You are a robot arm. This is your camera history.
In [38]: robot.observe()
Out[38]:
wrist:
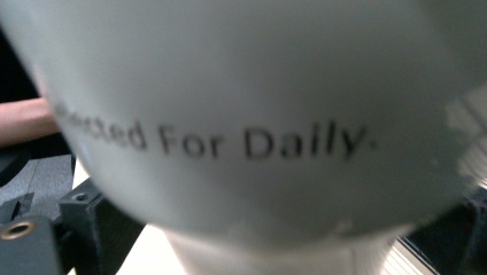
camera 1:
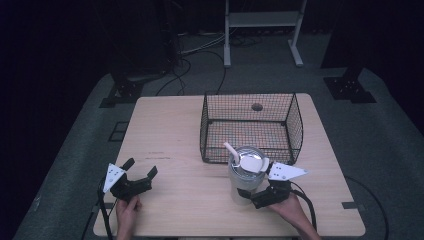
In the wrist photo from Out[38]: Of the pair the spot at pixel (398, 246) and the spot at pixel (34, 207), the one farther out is the spot at pixel (34, 207).
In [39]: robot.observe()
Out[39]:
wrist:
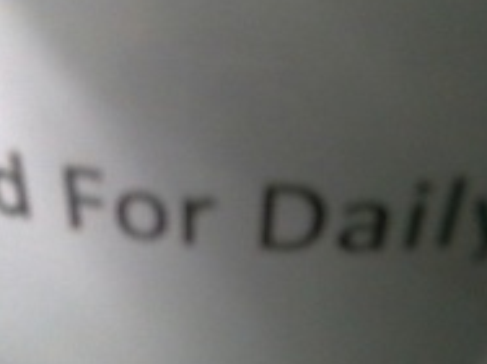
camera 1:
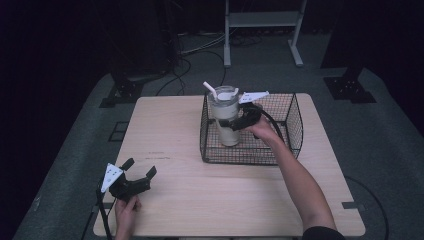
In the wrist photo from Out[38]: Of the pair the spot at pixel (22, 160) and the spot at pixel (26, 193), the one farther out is the spot at pixel (26, 193).
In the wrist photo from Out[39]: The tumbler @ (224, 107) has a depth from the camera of 1.7 inches.
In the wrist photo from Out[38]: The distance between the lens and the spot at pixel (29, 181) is 52.6 inches.
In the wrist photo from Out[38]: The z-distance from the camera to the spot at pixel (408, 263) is 6.7 inches.
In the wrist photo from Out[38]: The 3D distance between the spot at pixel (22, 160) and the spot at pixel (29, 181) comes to 52.1 inches.
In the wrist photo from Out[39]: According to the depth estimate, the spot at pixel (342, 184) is 1.8 inches from the camera.
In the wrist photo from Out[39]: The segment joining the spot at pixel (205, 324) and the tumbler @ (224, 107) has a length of 0.8 inches.
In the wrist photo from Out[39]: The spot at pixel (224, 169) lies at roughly 1.8 inches from the camera.
